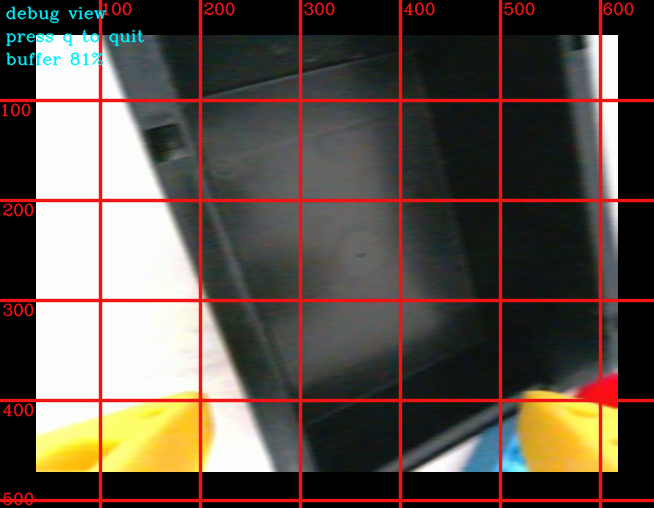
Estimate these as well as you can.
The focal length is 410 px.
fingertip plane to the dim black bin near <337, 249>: 9.1 cm
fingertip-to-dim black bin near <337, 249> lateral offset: Left by 1.1 cm
